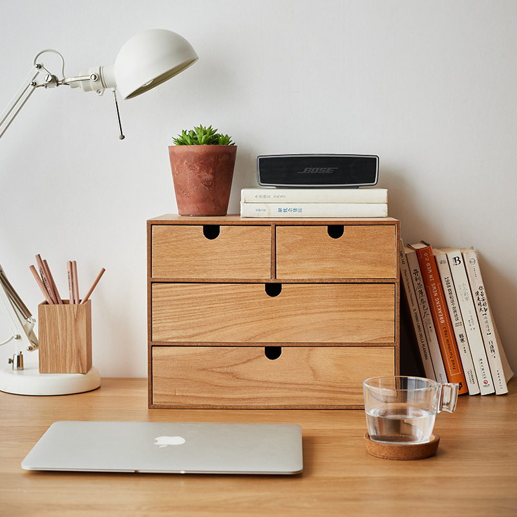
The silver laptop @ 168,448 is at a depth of 1.08m.
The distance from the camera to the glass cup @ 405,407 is 1.09m.
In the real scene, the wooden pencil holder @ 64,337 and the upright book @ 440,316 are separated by 0.55m, point to point.
